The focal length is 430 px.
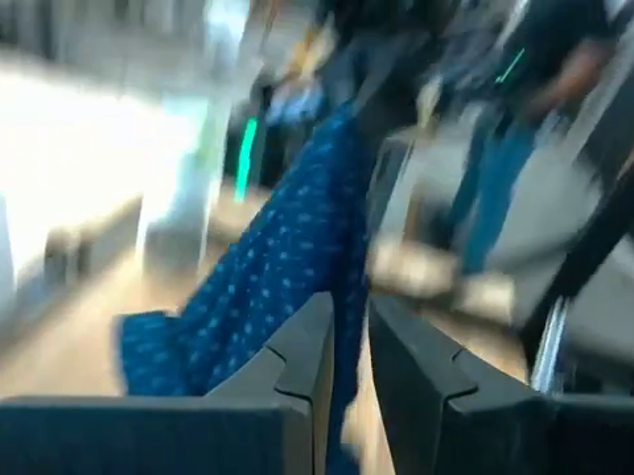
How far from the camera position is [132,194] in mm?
876

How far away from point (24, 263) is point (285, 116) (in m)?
0.562

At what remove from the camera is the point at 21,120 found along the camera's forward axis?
102.8cm

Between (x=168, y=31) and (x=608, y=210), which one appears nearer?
(x=608, y=210)

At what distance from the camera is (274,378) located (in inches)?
2.48

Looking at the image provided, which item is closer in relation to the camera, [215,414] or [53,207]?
[215,414]

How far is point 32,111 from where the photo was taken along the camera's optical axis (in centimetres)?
107.7

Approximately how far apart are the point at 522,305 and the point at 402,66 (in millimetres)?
610

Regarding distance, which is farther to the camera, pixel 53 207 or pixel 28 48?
pixel 28 48

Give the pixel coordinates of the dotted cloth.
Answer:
[274,251]

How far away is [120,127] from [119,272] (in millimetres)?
565

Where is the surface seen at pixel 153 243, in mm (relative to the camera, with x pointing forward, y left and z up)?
(677, 259, -10)

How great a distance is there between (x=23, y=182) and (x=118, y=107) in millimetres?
450

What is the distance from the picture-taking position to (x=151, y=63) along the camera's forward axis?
3.644 m

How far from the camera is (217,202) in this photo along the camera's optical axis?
892 mm

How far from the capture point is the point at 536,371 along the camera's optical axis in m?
0.673

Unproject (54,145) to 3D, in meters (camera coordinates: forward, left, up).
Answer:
(0.965, 0.596, 0.209)

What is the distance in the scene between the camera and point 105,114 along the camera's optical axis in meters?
1.149
